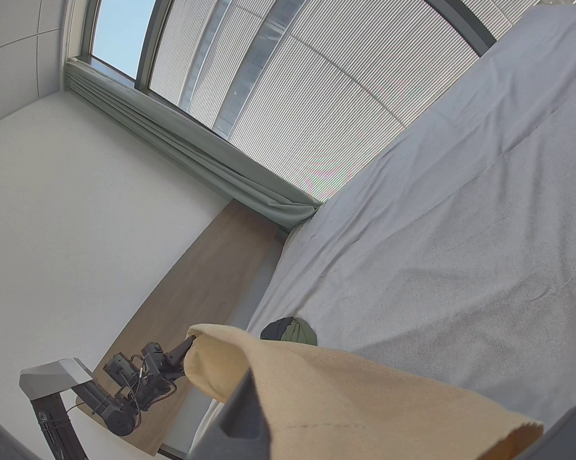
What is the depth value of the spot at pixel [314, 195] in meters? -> I'd estimate 1.432 meters.
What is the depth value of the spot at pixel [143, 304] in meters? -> I'd estimate 0.862 meters.
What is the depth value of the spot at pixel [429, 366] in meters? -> I'd estimate 0.243 meters.
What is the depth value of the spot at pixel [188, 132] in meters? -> I'd estimate 1.240 meters.
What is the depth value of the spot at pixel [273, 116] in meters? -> I'd estimate 1.212 meters.
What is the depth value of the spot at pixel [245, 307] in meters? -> I'd estimate 1.131 meters.
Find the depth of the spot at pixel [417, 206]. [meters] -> I'd estimate 0.511 meters.
